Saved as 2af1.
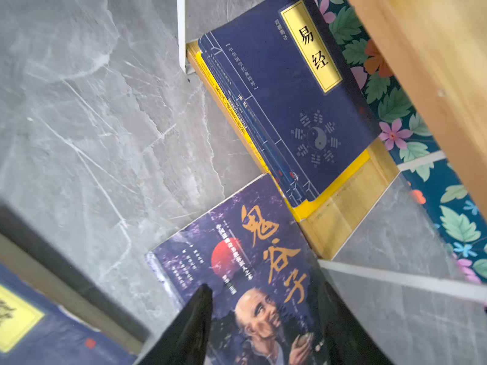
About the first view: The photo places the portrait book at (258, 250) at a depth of 23 centimetres.
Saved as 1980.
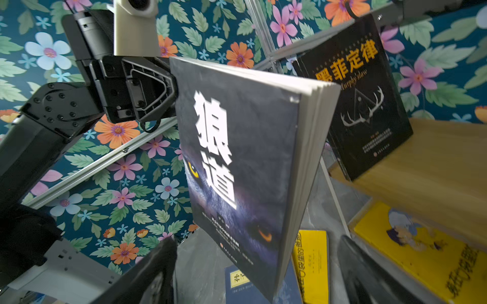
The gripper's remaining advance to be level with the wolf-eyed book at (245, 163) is 4 centimetres.
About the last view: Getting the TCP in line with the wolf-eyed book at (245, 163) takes 0 centimetres left and 2 centimetres up.
